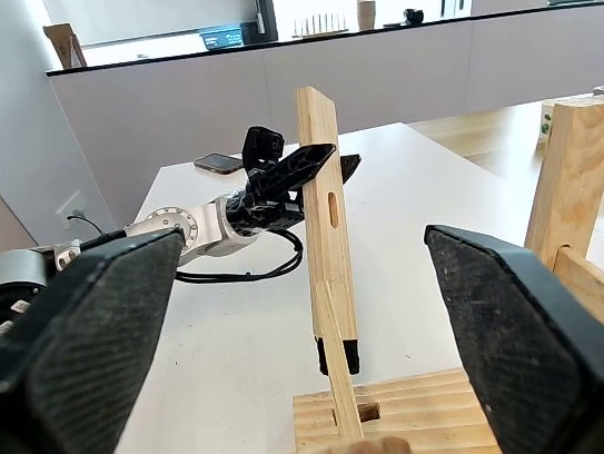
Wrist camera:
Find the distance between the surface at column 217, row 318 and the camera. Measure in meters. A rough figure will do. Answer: 0.42 m
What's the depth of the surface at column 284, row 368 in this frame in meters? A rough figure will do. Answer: 0.35 m
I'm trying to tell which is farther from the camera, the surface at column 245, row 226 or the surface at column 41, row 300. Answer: The surface at column 245, row 226
